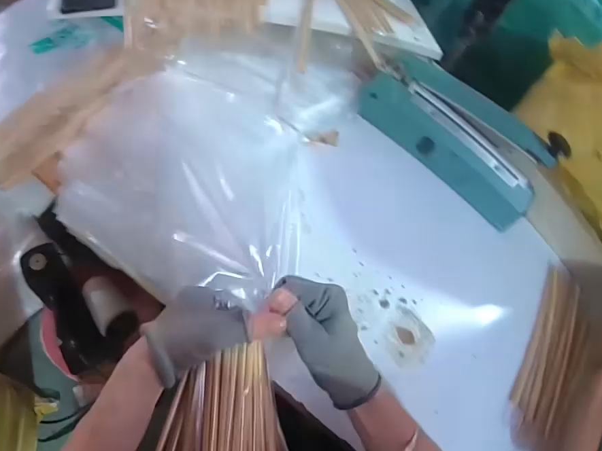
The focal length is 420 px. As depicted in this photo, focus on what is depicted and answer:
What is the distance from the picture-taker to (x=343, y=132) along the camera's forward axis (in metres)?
0.59

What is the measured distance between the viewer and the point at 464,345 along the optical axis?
52.0 cm

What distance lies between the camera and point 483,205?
2.023 ft

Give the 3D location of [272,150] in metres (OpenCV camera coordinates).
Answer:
(-0.031, -0.087, 0.473)

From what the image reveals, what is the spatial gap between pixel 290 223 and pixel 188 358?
196 millimetres

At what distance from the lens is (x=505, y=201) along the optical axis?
0.60m

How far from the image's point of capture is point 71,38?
0.63 m

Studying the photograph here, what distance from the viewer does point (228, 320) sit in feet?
0.98

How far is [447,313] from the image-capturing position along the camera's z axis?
0.53m

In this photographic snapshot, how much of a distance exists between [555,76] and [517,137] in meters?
0.17

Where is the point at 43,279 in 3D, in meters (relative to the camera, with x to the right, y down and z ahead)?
(-0.399, 0.076, 0.560)

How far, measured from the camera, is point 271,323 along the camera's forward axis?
1.026 feet

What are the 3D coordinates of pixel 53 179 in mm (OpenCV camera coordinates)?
(-286, -63, 429)

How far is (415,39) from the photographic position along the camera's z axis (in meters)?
0.59

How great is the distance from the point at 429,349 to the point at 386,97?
35.0 cm

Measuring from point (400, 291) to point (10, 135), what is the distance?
1.608ft

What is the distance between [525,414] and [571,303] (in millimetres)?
218
